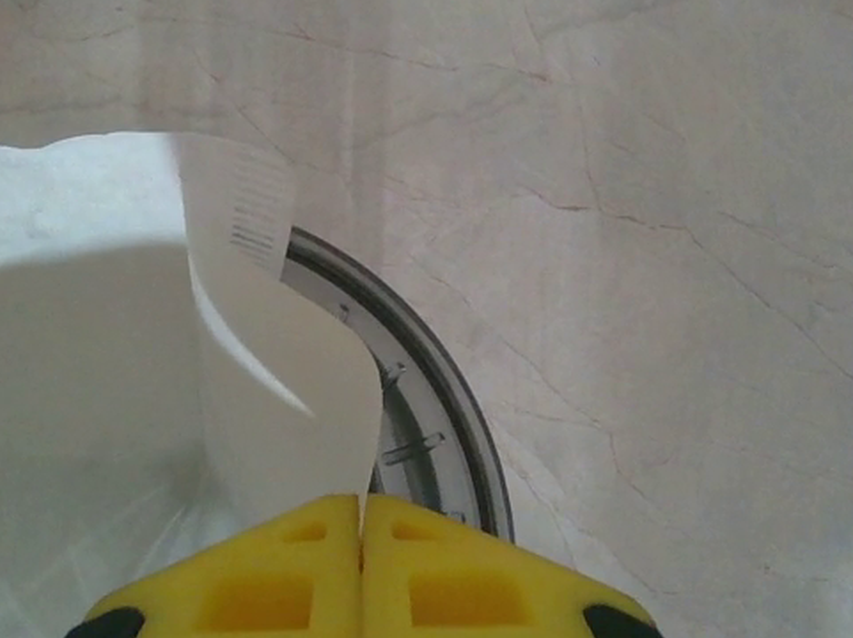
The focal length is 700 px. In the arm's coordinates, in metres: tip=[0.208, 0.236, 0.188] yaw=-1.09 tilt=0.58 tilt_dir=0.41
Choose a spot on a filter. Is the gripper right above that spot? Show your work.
Filter: at (16, 376)
Spot straight below the gripper: (330, 416)
Offset right in the image ≈ -0.054 m
Offset up in the image ≈ 0.020 m
Image right, in the arm's axes = (cos(yaw), sin(yaw)) = (cos(-1.09), sin(-1.09)) = (0.462, -0.887)
Image up, in the arm's axes = (-sin(yaw), cos(yaw)) = (0.887, 0.462)
Move = offset right · image right + offset up · image up = -0.054 · (0.462, -0.887) + 0.020 · (0.887, 0.462) = (-0.007, 0.057) m
Goal = tip + move = (0.208, 0.236) + (-0.007, 0.057) = (0.201, 0.293) m
Length of the move = √((-0.007)² + 0.057²) = 0.057 m
Lined up (within 0.02 m)? 0.057 ≥ 0.02, so no
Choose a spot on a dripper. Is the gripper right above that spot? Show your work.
Dripper: at (431, 394)
Spot straight below the gripper: (330, 416)
Offset right in the image ≈ 0.011 m
Offset up in the image ≈ 0.018 m
Image right, in the arm's axes = (cos(yaw), sin(yaw)) = (cos(-1.09), sin(-1.09)) = (0.462, -0.887)
Image up, in the arm's axes = (-sin(yaw), cos(yaw)) = (0.887, 0.462)
Move = offset right · image right + offset up · image up = 0.011 · (0.462, -0.887) + 0.018 · (0.887, 0.462) = (0.021, -0.001) m
Goal = tip + move = (0.208, 0.236) + (0.021, -0.001) = (0.229, 0.235) m
Length of the move = √(0.021² + (-0.001)²) = 0.021 m
Lined up (within 0.02 m)? 0.021 ≥ 0.02, so no
